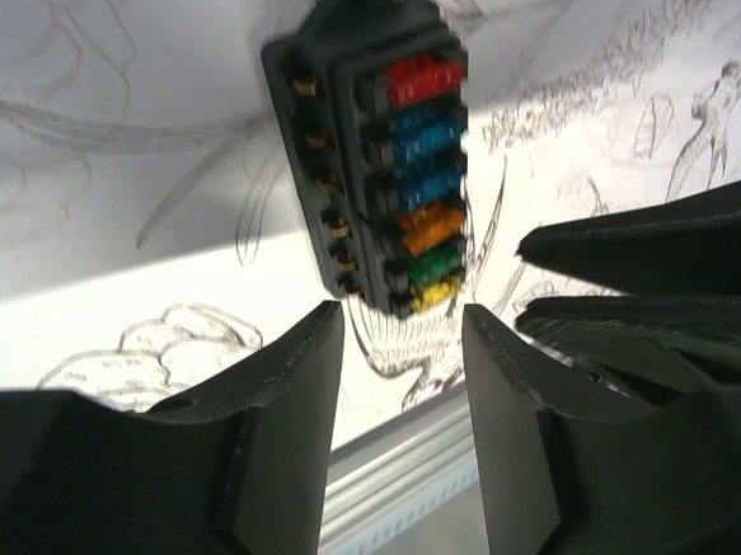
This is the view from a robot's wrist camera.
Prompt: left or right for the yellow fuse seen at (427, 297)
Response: Right.

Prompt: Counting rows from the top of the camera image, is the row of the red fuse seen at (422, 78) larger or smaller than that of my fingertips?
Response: Smaller.

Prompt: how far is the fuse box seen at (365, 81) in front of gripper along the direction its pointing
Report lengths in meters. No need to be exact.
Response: Approx. 0.02 m.

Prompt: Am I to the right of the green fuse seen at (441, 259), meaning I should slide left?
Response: No.

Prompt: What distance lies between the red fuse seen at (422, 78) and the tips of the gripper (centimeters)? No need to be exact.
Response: Approx. 7 cm.

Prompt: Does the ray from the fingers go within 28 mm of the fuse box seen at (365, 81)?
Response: No.

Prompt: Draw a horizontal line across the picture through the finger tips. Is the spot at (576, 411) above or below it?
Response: Below.

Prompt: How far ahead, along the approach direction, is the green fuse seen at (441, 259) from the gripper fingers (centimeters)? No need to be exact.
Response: Approx. 2 cm.

